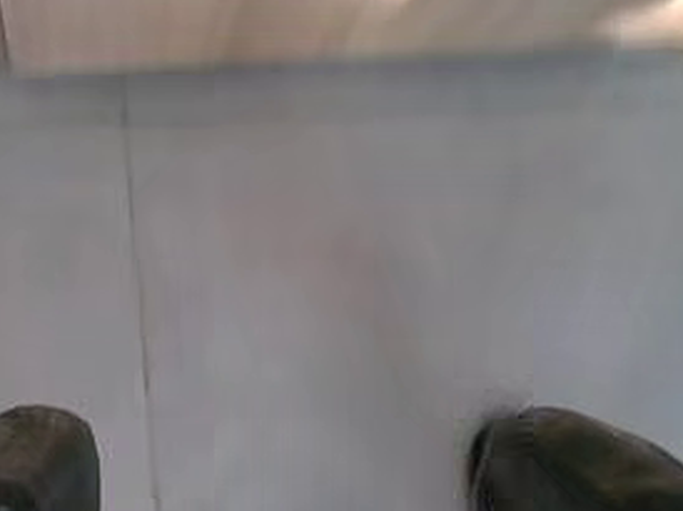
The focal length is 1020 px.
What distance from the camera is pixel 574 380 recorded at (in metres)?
0.719

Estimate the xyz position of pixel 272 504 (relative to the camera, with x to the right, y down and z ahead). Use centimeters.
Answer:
(-4.5, 16.0, 64.0)

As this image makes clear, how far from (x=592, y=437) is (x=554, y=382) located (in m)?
0.640

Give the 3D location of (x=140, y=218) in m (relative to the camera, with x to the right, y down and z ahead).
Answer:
(-0.132, -0.025, 0.655)

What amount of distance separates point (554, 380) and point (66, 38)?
1.288 ft

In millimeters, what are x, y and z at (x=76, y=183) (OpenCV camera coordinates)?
(-173, -48, 648)

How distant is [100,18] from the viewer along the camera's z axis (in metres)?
0.564

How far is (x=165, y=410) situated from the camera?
63.5cm

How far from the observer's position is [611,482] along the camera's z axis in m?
0.080

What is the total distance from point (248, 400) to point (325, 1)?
248 millimetres

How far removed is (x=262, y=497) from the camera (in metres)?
0.639

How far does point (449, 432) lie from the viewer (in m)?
0.681

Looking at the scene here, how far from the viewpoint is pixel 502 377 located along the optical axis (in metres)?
0.701

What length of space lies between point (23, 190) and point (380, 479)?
29.8 centimetres

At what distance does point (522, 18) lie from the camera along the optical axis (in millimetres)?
668

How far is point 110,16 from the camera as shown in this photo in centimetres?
56.2
